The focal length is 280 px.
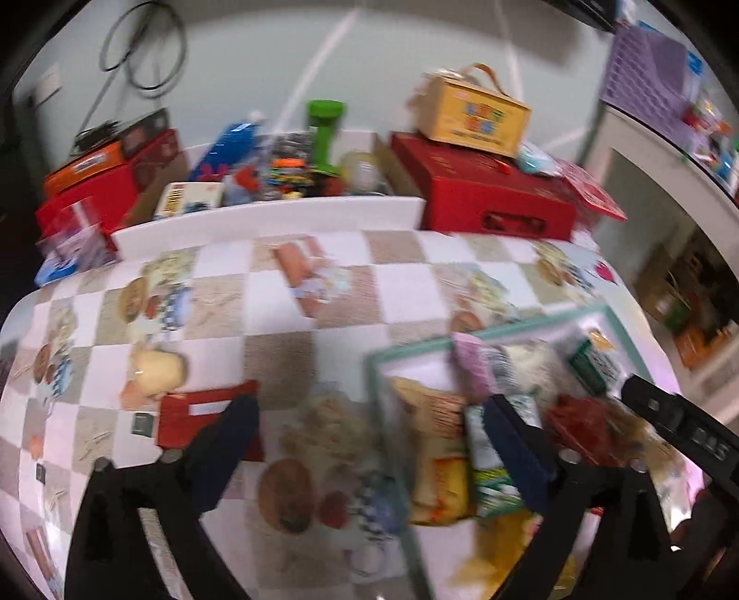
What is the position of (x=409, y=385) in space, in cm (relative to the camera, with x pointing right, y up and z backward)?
(2.6, -4.3, -17.5)

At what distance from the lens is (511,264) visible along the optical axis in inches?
12.05

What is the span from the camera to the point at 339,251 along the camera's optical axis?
0.281m

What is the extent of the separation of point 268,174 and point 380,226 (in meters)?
0.242

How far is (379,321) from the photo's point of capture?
0.244 metres

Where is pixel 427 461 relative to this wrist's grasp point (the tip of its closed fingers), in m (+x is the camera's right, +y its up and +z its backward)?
(0.034, -0.048, -0.015)

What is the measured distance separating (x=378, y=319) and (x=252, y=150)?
432 millimetres

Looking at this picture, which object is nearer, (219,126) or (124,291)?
(124,291)

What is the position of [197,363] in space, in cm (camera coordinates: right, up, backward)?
(-13.9, -3.8, -20.0)

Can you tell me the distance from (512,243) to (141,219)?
0.532 meters

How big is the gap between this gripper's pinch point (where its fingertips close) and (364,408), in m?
0.075

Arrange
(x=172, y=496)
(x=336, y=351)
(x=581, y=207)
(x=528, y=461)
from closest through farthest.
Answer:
(x=172, y=496), (x=528, y=461), (x=336, y=351), (x=581, y=207)

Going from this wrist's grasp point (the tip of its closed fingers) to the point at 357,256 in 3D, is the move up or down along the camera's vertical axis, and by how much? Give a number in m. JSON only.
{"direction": "up", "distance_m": 0.096}

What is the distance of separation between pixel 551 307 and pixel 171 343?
389mm

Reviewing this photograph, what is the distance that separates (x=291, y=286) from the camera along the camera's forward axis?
25.0 centimetres

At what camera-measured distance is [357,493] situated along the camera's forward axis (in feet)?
0.522

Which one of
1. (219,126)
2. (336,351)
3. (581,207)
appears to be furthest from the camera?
(581,207)

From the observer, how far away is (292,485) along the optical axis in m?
0.157

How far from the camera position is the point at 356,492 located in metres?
0.159

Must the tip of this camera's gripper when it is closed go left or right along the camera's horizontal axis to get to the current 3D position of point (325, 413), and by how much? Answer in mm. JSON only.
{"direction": "left", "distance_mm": 30}

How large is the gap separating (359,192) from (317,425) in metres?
0.314

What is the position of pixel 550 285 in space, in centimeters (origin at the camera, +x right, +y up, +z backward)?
(22.3, 3.8, -29.4)

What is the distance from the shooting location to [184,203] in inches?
13.19

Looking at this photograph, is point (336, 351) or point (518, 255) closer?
point (336, 351)

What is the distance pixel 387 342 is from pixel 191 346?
168 millimetres

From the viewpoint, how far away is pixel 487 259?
0.998 feet

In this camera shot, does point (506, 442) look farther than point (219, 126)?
No
